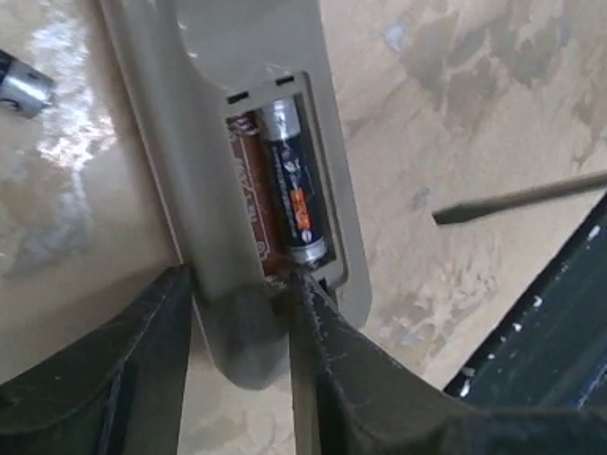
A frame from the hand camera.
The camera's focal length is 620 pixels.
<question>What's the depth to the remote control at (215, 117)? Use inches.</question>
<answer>5.2 in.</answer>
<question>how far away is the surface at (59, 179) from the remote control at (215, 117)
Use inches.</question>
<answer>1.5 in.</answer>
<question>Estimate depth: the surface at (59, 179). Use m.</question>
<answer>0.134 m.</answer>
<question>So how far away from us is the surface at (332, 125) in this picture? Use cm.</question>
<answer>15.3 cm.</answer>
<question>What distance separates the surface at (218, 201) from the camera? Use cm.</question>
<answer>14.0 cm.</answer>
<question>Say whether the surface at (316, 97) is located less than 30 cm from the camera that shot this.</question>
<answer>Yes.</answer>
